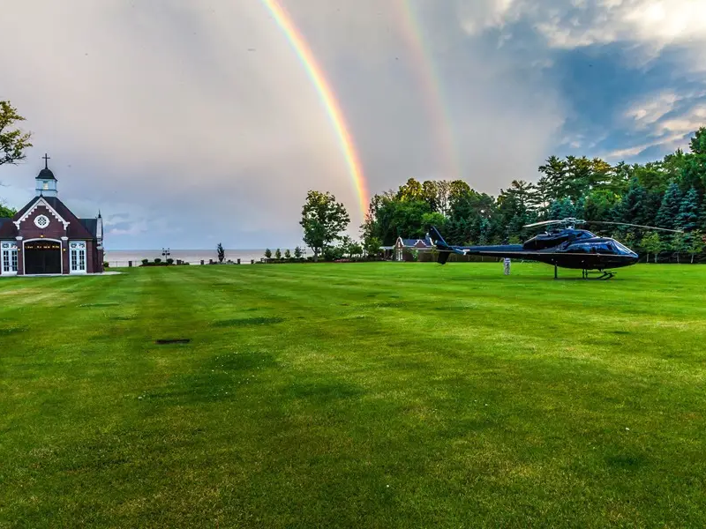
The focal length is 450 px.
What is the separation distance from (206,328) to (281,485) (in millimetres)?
7161

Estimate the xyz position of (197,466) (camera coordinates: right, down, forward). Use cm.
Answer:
(-123, 160, 352)

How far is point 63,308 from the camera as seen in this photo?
1380 cm

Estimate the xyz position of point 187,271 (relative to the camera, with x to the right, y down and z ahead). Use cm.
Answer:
(-1540, 71, 4154)

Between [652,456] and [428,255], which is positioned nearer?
[652,456]

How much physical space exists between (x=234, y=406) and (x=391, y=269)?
119 feet

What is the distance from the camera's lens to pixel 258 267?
52755 mm

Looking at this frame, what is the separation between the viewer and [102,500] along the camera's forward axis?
307 cm

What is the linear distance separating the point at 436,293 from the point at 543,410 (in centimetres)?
1235

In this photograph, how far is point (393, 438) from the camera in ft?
13.2

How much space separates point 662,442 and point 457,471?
1889 mm

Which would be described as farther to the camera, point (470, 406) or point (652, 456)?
point (470, 406)

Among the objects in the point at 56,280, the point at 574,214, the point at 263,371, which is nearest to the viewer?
the point at 263,371

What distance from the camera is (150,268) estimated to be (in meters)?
56.6

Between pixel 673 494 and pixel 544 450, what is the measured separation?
2.88ft

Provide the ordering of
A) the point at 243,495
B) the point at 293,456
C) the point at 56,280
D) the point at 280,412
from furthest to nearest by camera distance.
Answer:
the point at 56,280
the point at 280,412
the point at 293,456
the point at 243,495

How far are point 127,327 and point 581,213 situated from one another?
72353 mm

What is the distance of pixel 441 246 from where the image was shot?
30.4m

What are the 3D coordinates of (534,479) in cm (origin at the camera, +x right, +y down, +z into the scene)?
(131, 156, 329)

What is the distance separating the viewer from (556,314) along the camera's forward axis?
11.1 m

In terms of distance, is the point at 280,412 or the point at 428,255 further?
the point at 428,255

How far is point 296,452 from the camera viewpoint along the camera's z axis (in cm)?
375

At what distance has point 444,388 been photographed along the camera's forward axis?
17.7 ft
